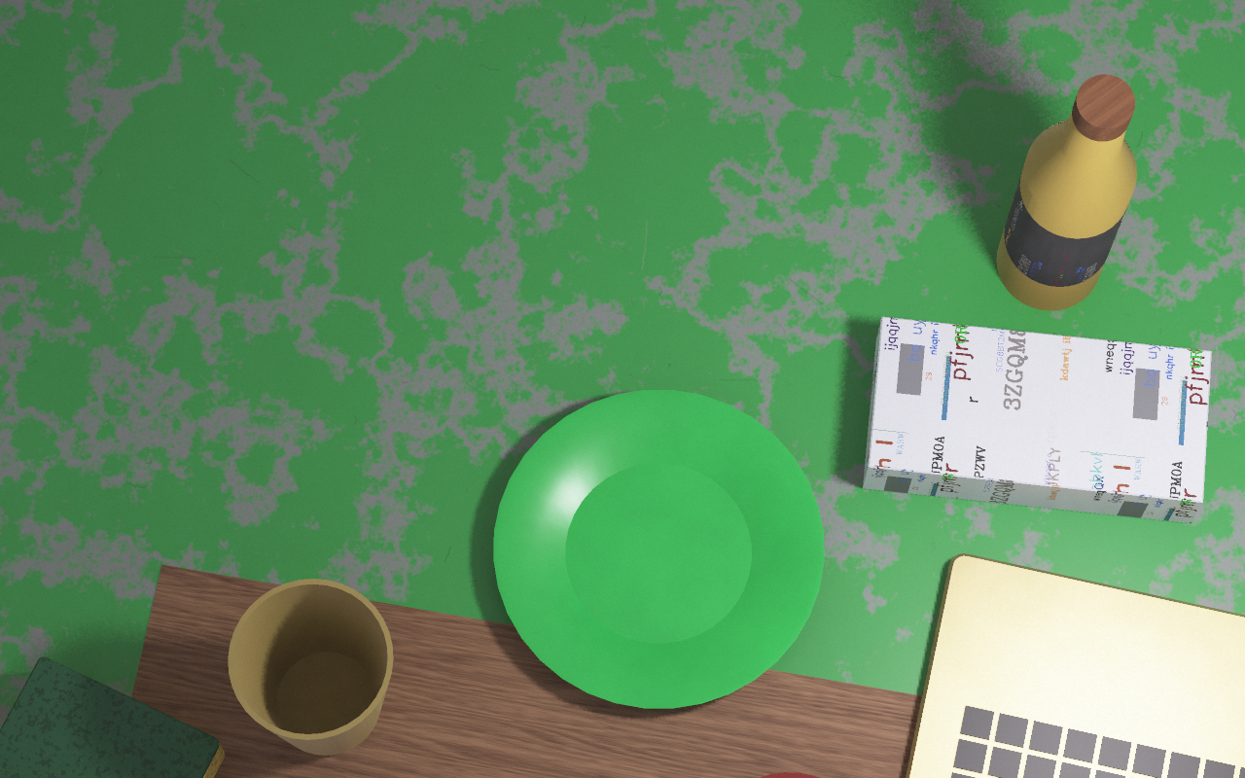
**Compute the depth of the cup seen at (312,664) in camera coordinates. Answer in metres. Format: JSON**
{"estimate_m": 1.80}

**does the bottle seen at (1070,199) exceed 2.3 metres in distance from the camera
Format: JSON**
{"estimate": false}

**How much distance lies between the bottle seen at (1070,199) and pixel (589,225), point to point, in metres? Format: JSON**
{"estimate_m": 0.30}

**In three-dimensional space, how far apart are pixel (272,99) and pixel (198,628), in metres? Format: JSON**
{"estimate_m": 0.32}

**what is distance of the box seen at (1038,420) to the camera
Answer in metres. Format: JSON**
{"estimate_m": 1.80}

